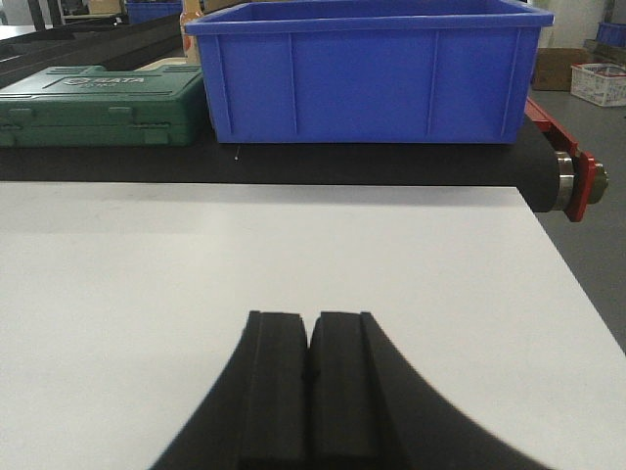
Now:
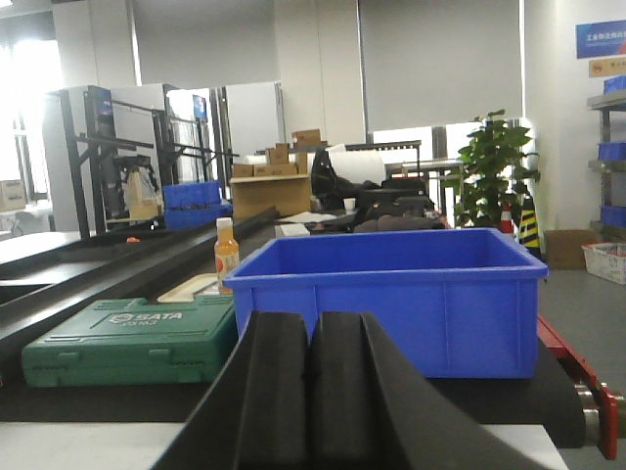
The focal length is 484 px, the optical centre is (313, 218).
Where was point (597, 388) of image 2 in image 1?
[576, 155]
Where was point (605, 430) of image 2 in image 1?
[577, 194]
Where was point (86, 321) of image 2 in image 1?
[39, 82]
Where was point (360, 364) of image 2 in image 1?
on the gripper
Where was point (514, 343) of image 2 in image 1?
[502, 105]
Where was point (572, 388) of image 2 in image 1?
[552, 154]
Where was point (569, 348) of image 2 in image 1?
[554, 121]
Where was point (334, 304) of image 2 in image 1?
[312, 59]
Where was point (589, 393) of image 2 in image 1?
[568, 159]
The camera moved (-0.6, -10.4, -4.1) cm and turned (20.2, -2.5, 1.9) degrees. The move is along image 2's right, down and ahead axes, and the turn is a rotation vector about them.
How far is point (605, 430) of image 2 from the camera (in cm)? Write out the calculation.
In image 1: (577, 194)
Lens distortion: small
Corrected for the turn = (577, 194) rotated by (-20.2, 2.5, -1.9) degrees = (620, 361)
Disparity in y = 361 - 430 = -69 px
Pixels from centre = 361 - 218 = 143 px
Depth = (focal length × move down - pixels from centre × move ahead) / disparity = (484 × (-10.4) - 143 × (-4.1)) / (-69) = (-5033.6 - (-586.3)) / (-69) = -4447.3 / (-69) = 64.5 cm
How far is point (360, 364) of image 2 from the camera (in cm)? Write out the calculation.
In image 1: it moves with the camera, so can't triangulate
Estimated depth ≈ 9.7 cm
